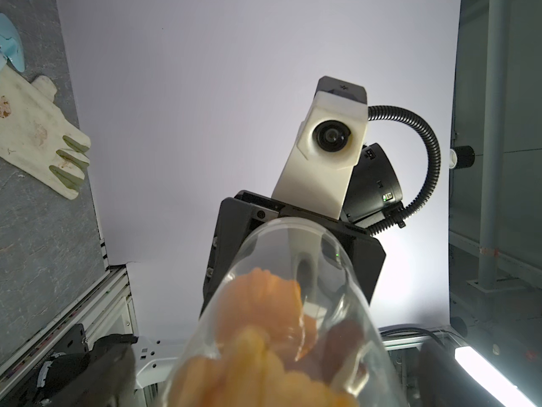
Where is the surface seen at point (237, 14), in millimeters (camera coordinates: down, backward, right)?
(-418, -662, -80)

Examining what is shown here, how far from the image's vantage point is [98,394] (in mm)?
77

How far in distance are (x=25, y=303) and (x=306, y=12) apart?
0.774 m

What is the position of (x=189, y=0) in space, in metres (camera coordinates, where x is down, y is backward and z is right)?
(-0.441, -0.647, -0.188)

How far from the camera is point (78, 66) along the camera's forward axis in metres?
0.646

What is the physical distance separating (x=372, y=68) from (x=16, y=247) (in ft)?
2.609

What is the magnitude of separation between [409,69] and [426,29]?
94 millimetres

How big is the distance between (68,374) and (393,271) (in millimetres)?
766

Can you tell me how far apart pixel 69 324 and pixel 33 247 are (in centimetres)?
15.4

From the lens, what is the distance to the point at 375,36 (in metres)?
0.693

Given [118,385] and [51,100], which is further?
[51,100]

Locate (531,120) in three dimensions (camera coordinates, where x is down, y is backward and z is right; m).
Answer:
(-0.637, -2.322, 2.127)

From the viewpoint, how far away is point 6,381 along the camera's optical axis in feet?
1.281

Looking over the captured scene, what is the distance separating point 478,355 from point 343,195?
0.803m

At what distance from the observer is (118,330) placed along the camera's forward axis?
70.1cm

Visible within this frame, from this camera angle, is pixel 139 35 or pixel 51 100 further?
pixel 139 35

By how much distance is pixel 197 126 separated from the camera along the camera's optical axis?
705 millimetres

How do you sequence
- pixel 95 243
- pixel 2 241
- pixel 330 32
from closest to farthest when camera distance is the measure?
pixel 2 241
pixel 95 243
pixel 330 32

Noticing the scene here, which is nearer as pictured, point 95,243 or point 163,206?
point 95,243

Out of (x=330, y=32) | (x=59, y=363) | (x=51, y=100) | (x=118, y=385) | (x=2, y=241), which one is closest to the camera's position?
(x=118, y=385)

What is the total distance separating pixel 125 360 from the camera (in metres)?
0.091

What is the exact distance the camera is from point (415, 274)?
2.697ft

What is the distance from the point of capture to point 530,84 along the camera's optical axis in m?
2.310
